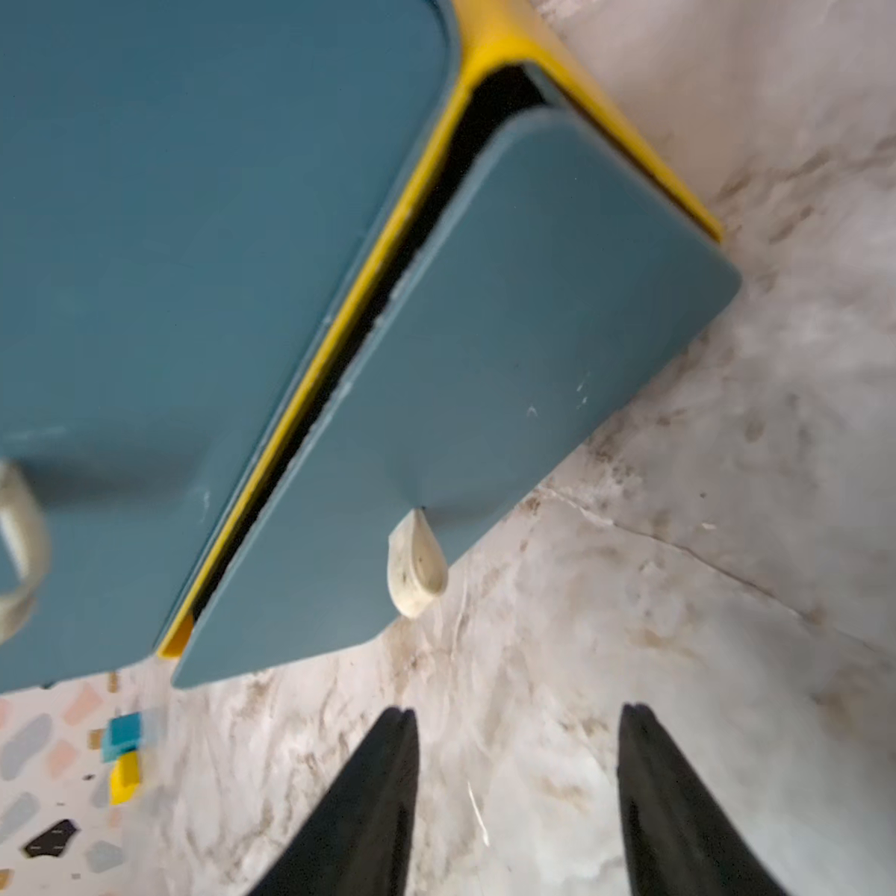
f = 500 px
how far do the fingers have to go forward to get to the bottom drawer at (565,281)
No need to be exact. 1 inch.
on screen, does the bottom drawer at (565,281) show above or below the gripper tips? The bottom drawer at (565,281) appears above the gripper tips in the picture.
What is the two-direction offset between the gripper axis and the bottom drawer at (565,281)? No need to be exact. Right by 0 inches and up by 3 inches.
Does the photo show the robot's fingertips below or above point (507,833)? The robot's fingertips appear above point (507,833) in the photo.
